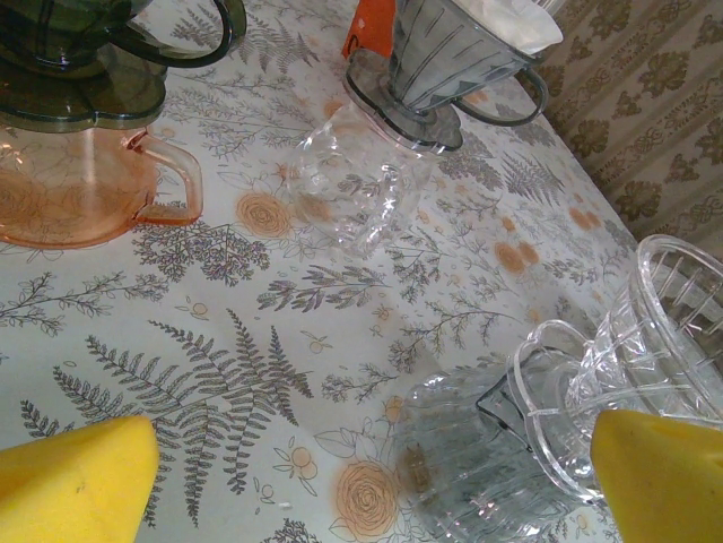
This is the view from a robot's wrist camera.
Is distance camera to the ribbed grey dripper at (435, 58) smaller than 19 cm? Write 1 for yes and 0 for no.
0
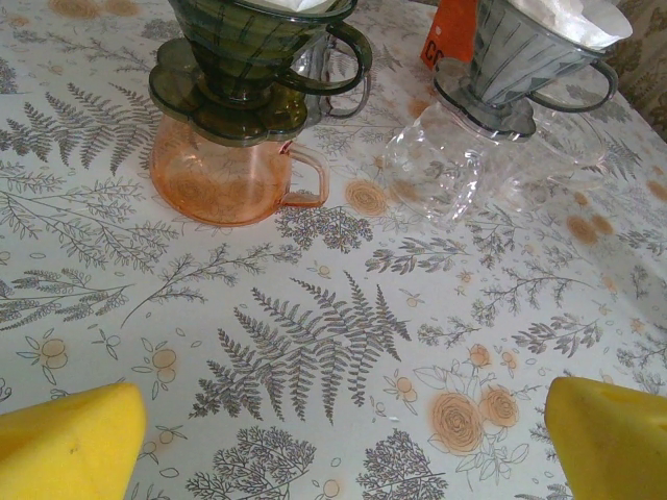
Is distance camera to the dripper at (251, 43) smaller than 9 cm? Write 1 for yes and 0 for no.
0
